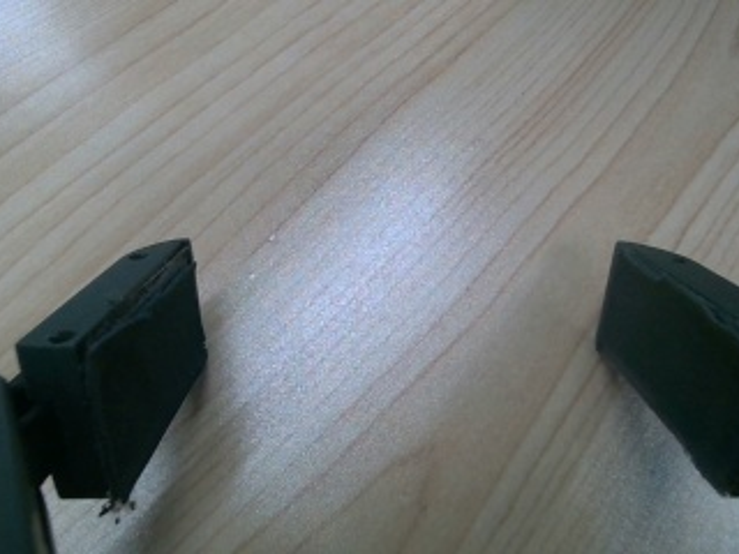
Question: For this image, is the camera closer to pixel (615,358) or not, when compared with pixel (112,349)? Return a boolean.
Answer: False

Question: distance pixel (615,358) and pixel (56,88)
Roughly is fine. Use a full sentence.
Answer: Measured point to point, pixel (615,358) and pixel (56,88) are 148 millimeters apart.

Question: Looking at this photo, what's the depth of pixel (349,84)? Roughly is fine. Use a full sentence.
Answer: The distance between the lens and pixel (349,84) is 133 millimeters.

